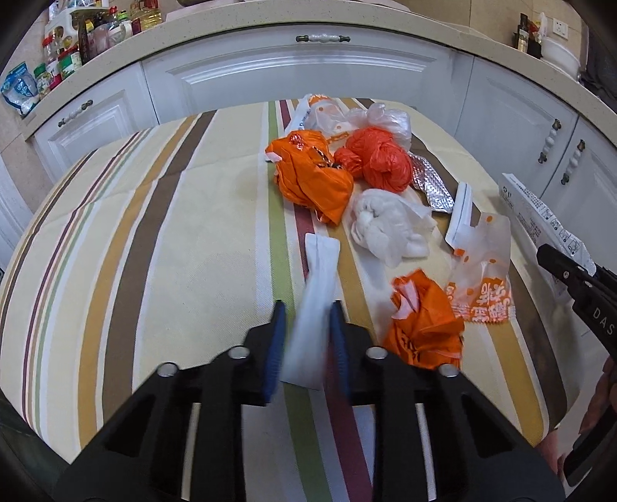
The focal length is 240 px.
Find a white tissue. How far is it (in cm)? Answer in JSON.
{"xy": [390, 225], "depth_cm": 13.6}
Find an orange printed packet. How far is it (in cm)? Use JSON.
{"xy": [478, 292], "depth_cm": 11.7}
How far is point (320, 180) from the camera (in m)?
0.15
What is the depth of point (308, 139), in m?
0.18
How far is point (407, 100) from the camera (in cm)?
53.2
